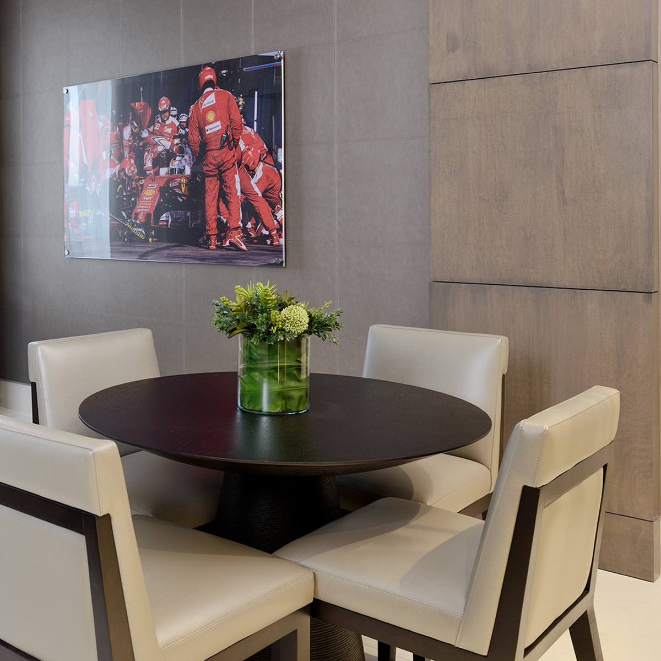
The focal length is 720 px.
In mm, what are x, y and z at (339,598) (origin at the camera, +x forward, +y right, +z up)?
(1647, 19, -610)

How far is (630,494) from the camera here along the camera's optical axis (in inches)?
111

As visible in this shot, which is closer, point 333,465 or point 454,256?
point 333,465

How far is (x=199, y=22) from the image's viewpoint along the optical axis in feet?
13.7

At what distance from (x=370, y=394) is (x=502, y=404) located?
59cm

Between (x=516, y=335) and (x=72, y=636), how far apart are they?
2.16 meters

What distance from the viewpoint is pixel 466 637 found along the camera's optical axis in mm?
1473

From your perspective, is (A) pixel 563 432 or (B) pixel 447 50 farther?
(B) pixel 447 50

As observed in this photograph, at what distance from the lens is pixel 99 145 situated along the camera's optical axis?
4754 millimetres

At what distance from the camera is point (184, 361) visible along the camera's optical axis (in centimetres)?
443

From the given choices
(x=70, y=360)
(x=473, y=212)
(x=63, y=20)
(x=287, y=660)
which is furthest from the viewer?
(x=63, y=20)

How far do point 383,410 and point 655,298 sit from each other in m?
1.31

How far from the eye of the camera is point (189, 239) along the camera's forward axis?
431 centimetres

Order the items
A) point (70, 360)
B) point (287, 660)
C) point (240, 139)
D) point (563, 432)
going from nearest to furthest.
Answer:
point (563, 432)
point (287, 660)
point (70, 360)
point (240, 139)

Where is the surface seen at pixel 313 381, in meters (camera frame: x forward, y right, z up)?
(2.48, -0.06, -0.17)

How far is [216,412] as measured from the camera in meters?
2.01

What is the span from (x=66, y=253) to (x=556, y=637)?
4344 mm

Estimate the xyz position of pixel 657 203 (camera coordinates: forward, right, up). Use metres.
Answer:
(2.74, 1.24, 0.48)

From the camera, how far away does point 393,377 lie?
276cm

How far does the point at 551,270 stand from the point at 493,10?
1.08 meters

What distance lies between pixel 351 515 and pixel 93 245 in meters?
3.54

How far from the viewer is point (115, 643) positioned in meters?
1.27

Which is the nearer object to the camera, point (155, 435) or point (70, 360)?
point (155, 435)
